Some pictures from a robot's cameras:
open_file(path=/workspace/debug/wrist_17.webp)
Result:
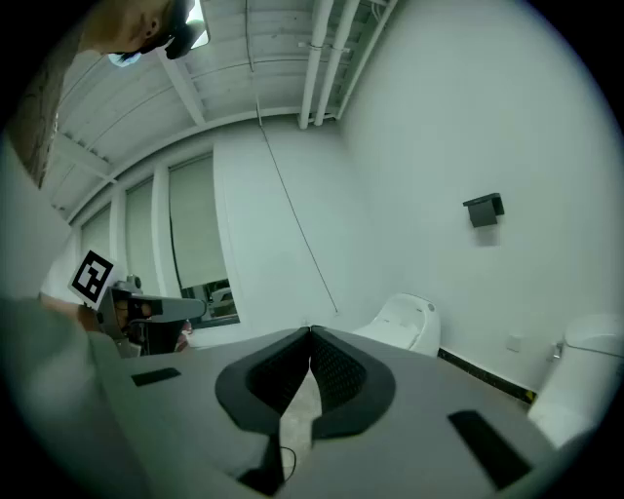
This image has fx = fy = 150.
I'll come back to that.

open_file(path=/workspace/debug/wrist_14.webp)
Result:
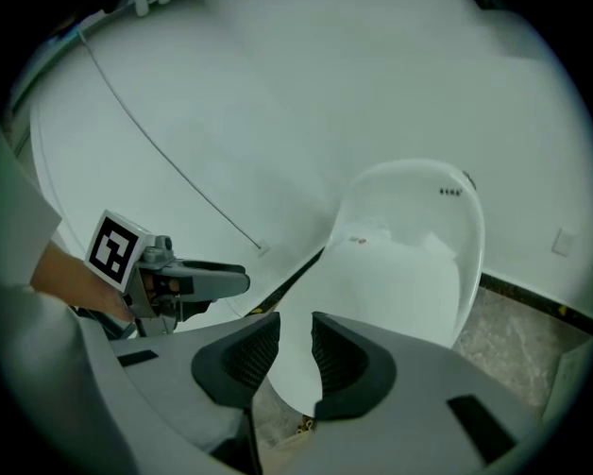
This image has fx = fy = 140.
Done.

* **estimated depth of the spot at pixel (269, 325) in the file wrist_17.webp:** 1.3 metres
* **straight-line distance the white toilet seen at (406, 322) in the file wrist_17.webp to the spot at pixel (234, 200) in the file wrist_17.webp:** 1.8 metres
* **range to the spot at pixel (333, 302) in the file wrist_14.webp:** 0.3 metres
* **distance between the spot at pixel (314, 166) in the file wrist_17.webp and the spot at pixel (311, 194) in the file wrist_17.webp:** 0.4 metres
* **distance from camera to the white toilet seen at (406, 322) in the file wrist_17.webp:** 0.8 metres
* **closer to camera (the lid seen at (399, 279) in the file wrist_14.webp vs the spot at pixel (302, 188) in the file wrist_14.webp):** the lid seen at (399, 279) in the file wrist_14.webp
